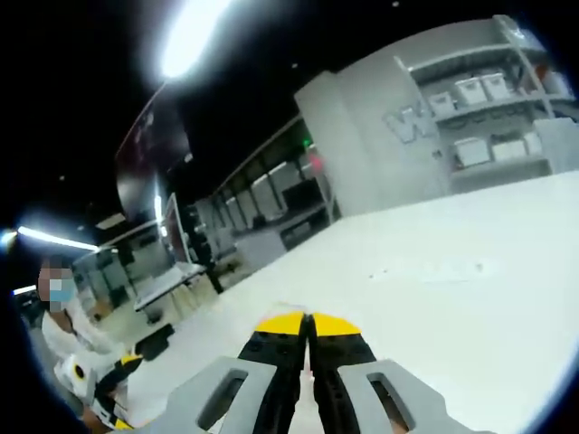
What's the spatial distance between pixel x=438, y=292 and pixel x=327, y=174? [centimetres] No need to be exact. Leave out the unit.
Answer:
269
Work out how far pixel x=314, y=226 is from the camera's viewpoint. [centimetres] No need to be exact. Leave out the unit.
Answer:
264
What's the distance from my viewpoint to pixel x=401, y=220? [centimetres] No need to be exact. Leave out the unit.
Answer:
68
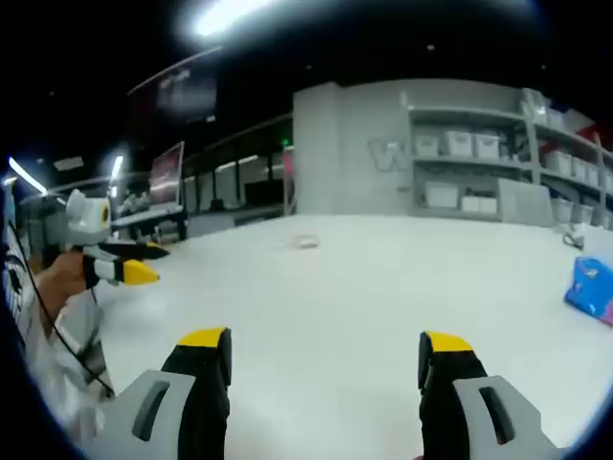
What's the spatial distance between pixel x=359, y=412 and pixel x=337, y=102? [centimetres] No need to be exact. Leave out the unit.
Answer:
331
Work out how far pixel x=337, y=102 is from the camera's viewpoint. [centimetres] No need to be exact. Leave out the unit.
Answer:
266
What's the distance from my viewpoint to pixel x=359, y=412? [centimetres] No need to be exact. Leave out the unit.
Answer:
9
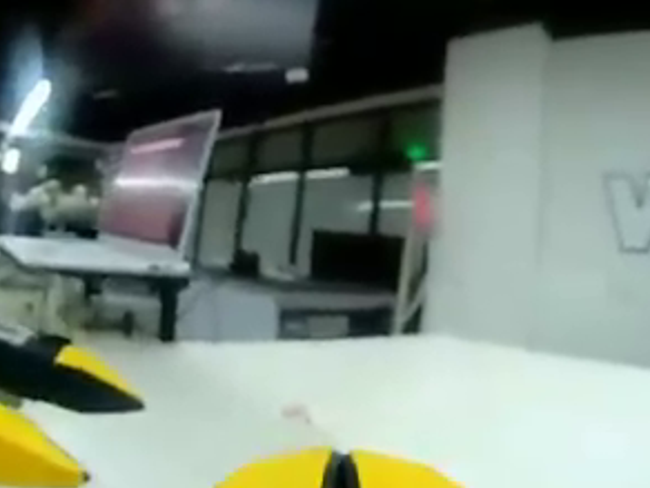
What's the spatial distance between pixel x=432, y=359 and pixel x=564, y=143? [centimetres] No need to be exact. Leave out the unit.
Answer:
243
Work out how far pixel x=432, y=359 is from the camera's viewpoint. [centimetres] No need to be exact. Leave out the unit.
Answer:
89
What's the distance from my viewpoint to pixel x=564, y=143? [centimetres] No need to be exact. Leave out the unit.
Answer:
272
